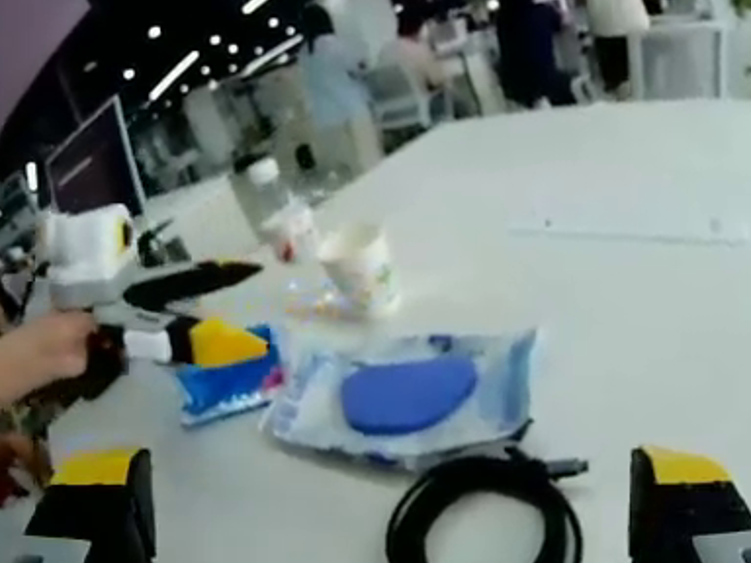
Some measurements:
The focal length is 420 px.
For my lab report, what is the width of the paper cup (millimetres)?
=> roughly 58 millimeters
